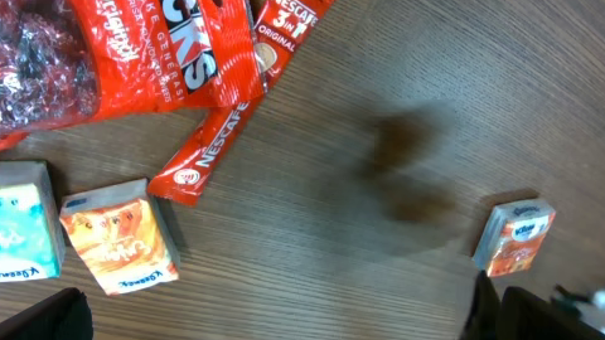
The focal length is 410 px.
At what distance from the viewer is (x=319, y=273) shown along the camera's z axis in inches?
14.18

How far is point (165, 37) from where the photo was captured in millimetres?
176

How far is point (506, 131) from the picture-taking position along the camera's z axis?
317 mm

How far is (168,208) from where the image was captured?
0.274 metres

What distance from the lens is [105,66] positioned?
6.73 inches

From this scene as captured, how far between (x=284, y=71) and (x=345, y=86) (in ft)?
0.137

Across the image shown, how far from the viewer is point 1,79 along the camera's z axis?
160mm

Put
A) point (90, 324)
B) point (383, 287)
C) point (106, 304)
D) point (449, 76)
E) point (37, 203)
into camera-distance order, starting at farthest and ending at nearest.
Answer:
point (383, 287)
point (106, 304)
point (449, 76)
point (37, 203)
point (90, 324)

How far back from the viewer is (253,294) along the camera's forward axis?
35.3cm

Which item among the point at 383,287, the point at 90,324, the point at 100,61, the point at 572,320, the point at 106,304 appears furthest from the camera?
the point at 383,287

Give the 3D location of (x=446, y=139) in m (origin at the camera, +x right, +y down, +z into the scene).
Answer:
(0.107, -0.023, 0.304)

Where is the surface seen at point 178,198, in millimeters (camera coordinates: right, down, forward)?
(-77, 18, 254)

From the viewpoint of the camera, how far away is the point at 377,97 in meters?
0.266

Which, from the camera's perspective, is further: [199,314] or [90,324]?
[199,314]

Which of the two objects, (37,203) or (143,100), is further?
(37,203)

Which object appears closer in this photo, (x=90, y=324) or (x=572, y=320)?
(x=572, y=320)

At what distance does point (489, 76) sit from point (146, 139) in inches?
9.00

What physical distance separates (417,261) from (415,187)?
0.098 metres

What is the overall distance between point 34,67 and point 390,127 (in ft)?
0.686

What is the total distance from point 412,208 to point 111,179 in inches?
9.05

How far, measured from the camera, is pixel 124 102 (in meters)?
0.184

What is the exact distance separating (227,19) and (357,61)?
8.9 cm

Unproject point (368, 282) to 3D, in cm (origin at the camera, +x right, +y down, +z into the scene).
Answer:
(6.2, 10.6, 38.8)
